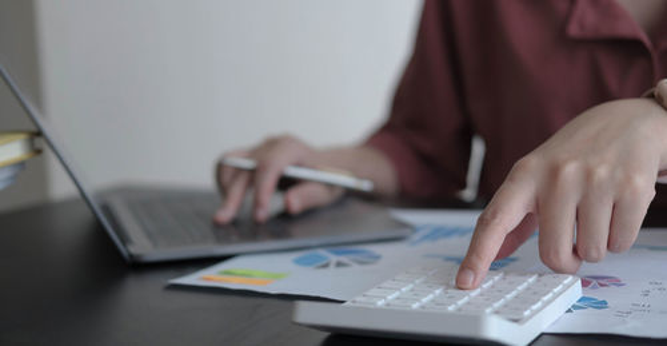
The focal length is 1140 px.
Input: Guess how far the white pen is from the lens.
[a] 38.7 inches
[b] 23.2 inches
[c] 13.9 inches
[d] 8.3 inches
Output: a
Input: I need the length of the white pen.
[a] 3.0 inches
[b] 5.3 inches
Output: b
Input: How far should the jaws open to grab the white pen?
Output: 0.4 inches
